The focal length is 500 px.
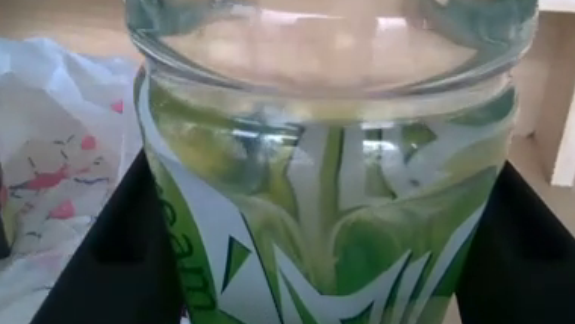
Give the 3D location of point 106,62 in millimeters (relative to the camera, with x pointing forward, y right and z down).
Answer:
(447, -167, -91)

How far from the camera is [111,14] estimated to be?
2.107 feet

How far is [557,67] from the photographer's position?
0.468 meters

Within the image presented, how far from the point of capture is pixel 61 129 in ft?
1.497

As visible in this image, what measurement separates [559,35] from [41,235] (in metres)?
0.496

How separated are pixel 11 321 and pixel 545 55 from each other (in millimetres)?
505

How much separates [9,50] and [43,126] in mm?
75

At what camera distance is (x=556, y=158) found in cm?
45.6

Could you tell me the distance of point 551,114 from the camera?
47.4cm

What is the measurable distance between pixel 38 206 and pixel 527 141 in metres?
0.488

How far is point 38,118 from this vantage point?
44.5 cm

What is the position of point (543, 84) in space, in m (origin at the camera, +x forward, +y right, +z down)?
(0.500, 0.258, -0.079)

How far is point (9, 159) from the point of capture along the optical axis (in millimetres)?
445

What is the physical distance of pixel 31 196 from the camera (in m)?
0.447
